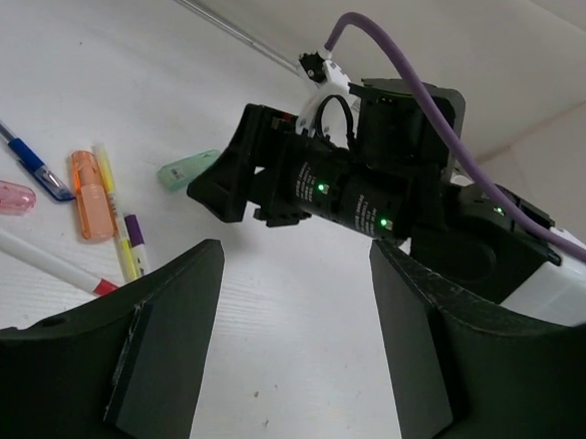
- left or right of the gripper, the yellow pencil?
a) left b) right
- a) left
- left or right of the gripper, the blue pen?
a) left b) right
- a) left
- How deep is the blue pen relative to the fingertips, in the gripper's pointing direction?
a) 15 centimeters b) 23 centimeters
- a) 15 centimeters
